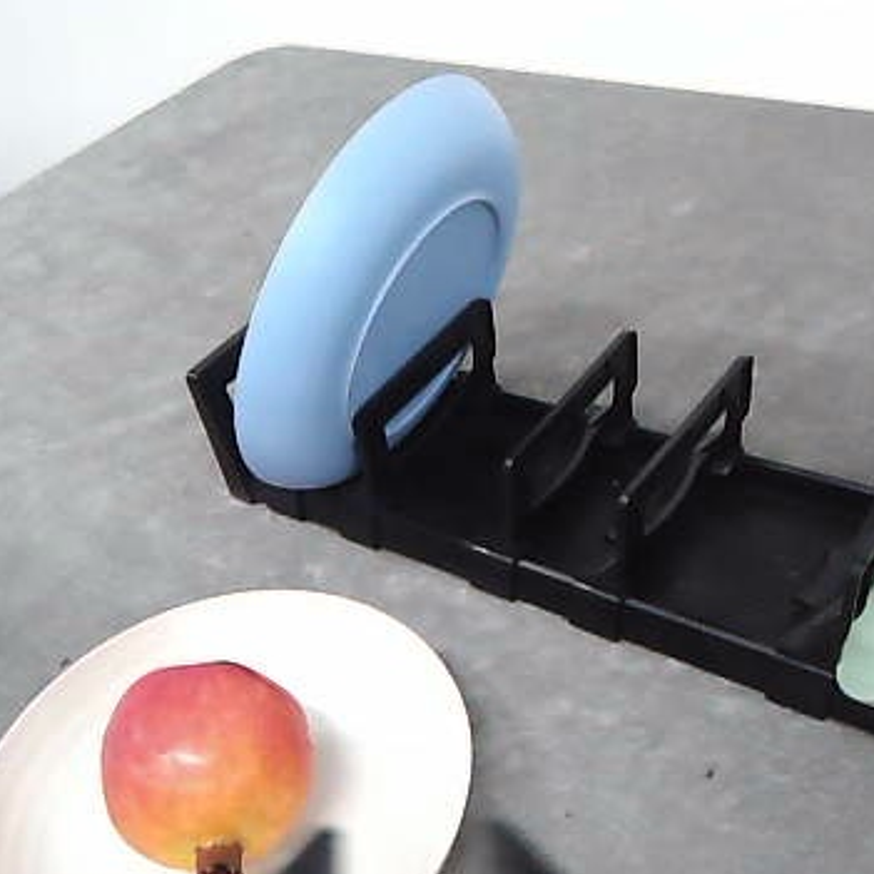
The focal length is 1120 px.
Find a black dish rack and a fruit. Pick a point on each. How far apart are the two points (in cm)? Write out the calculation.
Black dish rack: pixel (725, 559), depth ≈ 49.0 cm
Fruit: pixel (205, 743), depth ≈ 39.0 cm
Gap in the image plane ≈ 21.9 cm
Depth gap = 49.0 - 39.0 = 10.0 cm
Straight-line distance = √(gap in the image plane² + depth gap²) = √(21.9² + 10.0²) = 24.1 cm
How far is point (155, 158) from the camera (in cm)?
93.3
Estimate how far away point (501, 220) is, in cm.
52.2
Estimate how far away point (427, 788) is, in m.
0.433
